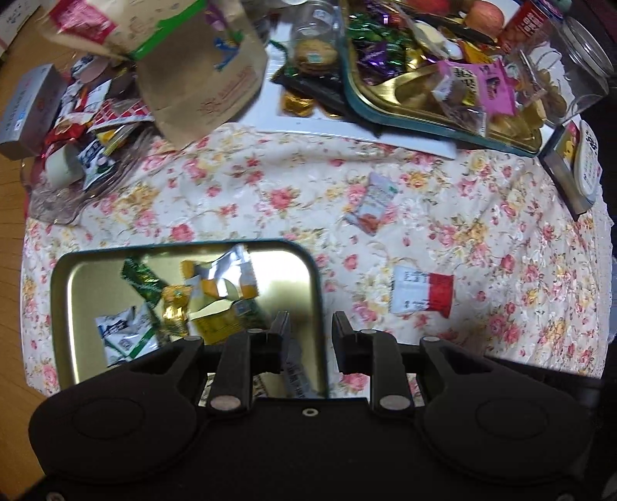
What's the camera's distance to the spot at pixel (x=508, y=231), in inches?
11.6 in
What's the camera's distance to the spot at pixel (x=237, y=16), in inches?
8.8 in
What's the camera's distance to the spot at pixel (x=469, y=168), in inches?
11.6 in
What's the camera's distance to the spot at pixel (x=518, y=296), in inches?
11.6 in
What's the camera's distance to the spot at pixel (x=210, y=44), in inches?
8.4 in
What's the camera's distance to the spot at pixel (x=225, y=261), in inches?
10.2 in
